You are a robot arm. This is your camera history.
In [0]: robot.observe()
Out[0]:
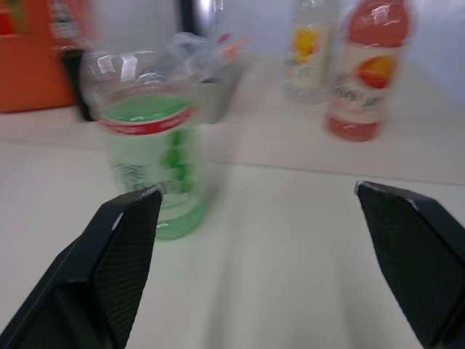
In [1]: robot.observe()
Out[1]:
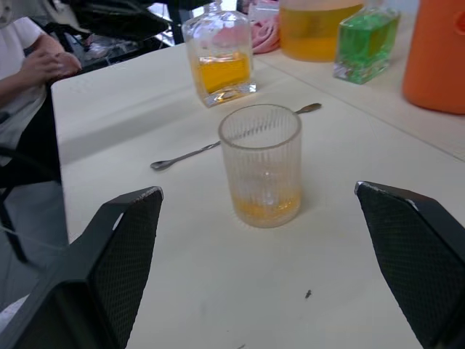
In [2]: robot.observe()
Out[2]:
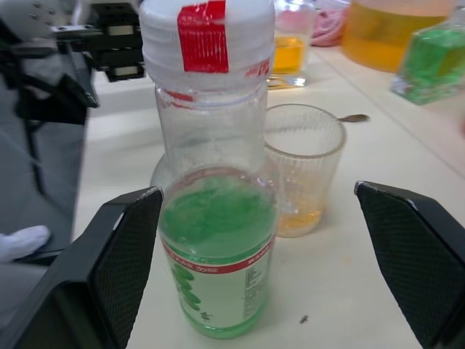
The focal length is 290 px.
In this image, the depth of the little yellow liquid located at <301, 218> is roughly 22.4 centimeters.
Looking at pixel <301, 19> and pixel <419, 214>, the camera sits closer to pixel <419, 214>.
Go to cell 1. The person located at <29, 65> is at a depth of 85.6 centimeters.
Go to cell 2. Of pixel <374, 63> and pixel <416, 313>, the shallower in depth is pixel <416, 313>.
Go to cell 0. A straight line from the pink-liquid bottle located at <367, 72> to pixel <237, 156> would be 15.7 centimeters long.
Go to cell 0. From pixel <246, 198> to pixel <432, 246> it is 19.4 centimeters.
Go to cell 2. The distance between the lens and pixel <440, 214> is 7.0 centimeters.
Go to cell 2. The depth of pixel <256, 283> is 15.2 centimeters.
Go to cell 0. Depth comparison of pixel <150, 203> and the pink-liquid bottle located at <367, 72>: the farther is the pink-liquid bottle located at <367, 72>.
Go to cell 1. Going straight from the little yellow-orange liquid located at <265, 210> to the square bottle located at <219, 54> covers 26.9 centimeters.
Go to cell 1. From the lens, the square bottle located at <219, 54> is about 41.4 centimeters away.
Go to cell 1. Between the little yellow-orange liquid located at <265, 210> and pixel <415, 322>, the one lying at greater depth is the little yellow-orange liquid located at <265, 210>.
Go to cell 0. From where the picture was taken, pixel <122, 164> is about 18.4 centimeters away.
